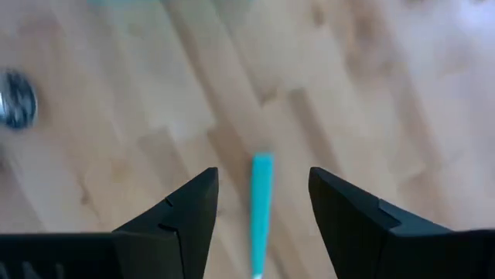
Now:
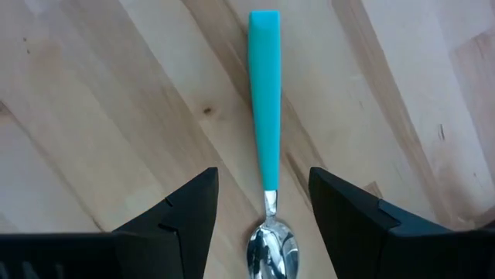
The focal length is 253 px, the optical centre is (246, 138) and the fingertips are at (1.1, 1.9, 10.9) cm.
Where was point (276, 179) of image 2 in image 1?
[262, 264]
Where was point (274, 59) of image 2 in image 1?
[267, 187]
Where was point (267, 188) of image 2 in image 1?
[255, 273]
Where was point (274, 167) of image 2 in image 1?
[261, 252]
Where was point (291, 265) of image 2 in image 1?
out of view
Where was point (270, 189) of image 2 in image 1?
[257, 273]
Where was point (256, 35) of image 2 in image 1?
[256, 171]
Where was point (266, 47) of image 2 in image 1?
[262, 179]
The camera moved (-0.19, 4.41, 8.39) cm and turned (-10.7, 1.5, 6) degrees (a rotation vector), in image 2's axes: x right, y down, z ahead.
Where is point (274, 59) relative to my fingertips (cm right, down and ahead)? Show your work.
Match in image 1: (267, 187)
Lens distortion: small
Corrected for the turn = (267, 187) rotated by (10.7, -1.5, -6) degrees = (262, 137)
Parallax in y = 137 − 59 = 78 px
Pixels from centre = 137 − 138 = -1 px
Depth = (focal length × move down − pixels from centre × move ahead) ÷ parallax = (253 × 4.41 − (-1) × 8.39) ÷ 78 = (1115.73 − (-8.39)) ÷ 78 = 1124.12 ÷ 78 = 14.4 cm
Right of the camera = (x − centre x) × depth ÷ focal length = (274 − 246) × 14.4 ÷ 253 = 1.6 cm
Down from the camera = (y − centre y) × depth ÷ focal length = (59 − 138) × 14.4 ÷ 253 = -4.5 cm
Offset = (right, down, depth) − fingertips = (1.6, -4.5, 14.4) − (1.1, 1.9, 10.9) = (0.5, -6.4, 3.5) cm
Between the fingers? no
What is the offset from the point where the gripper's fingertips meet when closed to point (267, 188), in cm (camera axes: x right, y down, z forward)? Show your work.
Match in image 1: (255, 273)
Lens distortion: small
Corrected for the turn = (255, 273) rotated by (10.7, -1.5, -6) degrees = (259, 216)
Parallax in y = 216 − 188 = 28 px
Pixels from centre = 216 − 138 = 78 px
Depth = (focal length × move down − pixels from centre × move ahead) ÷ parallax = (253 × 4.41 − 78 × 8.39) ÷ 28 = (1115.73 − 654.42) ÷ 28 = 461.31 ÷ 28 = 16.5 cm
Right of the camera = (x − centre x) × depth ÷ focal length = (267 − 246) × 16.5 ÷ 253 = 1.4 cm
Down from the camera = (y − centre y) × depth ÷ focal length = (188 − 138) × 16.5 ÷ 253 = 3.3 cm
Offset = (right, down, depth) − fingertips = (1.4, 3.3, 16.5) − (1.1, 1.9, 10.9) = (0.3, 1.4, 5.6) cm
Between the fingers? no
